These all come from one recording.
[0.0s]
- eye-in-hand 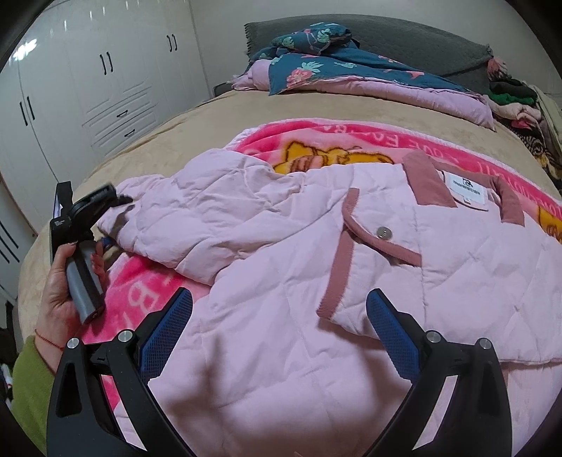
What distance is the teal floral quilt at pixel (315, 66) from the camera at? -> In this image, the depth of the teal floral quilt at pixel (315, 66) is roughly 0.816m.
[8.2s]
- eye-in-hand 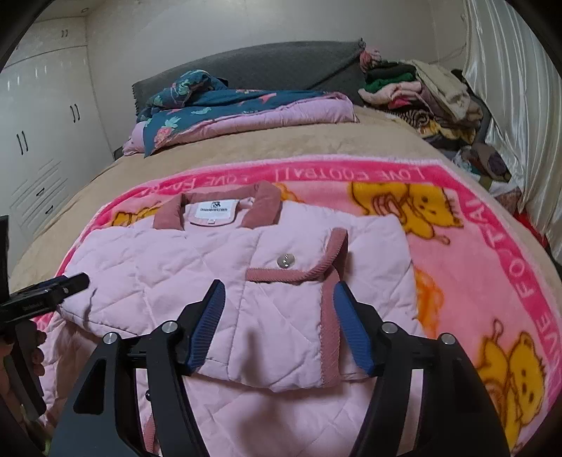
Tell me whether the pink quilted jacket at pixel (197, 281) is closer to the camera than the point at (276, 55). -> Yes.
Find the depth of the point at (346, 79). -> Relative to the camera, the point at (346, 79) sits at a depth of 1.364m.
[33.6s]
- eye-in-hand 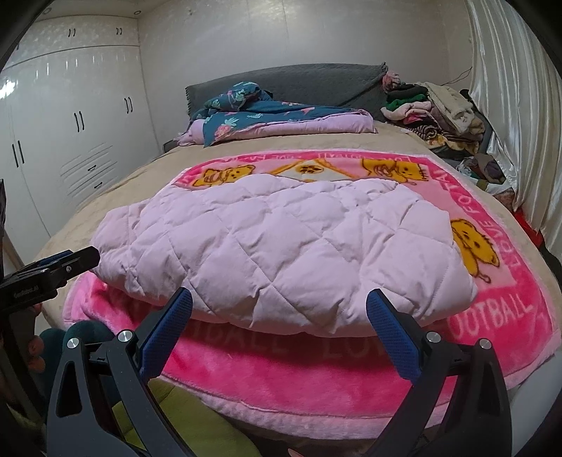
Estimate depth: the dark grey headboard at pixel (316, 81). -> The picture puts the dark grey headboard at pixel (316, 81) at a depth of 1.689m.
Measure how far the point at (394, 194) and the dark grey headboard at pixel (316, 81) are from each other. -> The Euclidean distance from the point at (394, 194) to the dark grey headboard at pixel (316, 81) measures 1.974m.
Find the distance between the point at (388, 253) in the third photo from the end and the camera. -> The camera sees the point at (388, 253) in the third photo from the end at a depth of 0.152m.
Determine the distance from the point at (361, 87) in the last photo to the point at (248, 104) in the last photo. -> The point at (361, 87) in the last photo and the point at (248, 104) in the last photo sit about 1.101m from each other.
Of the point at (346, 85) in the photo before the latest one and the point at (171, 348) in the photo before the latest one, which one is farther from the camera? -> Comparing the point at (346, 85) in the photo before the latest one and the point at (171, 348) in the photo before the latest one, the more distant object is the point at (346, 85) in the photo before the latest one.
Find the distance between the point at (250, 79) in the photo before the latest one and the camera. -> The range from the camera to the point at (250, 79) in the photo before the latest one is 1.410m.
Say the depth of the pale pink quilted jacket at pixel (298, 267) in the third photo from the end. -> The scene depth at the pale pink quilted jacket at pixel (298, 267) in the third photo from the end is 0.176m.
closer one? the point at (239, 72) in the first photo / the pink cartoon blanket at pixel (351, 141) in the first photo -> Looking at the point at (239, 72) in the first photo and the pink cartoon blanket at pixel (351, 141) in the first photo, what sits nearer the lens is the pink cartoon blanket at pixel (351, 141) in the first photo.
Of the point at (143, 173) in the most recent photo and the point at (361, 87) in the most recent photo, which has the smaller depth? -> The point at (143, 173) in the most recent photo and the point at (361, 87) in the most recent photo differ in depth, and the closer of them is the point at (143, 173) in the most recent photo.
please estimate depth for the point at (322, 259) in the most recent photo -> The camera is separated from the point at (322, 259) in the most recent photo by 0.207m.
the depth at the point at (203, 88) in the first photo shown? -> The distance between the lens and the point at (203, 88) in the first photo shown is 2.003m.
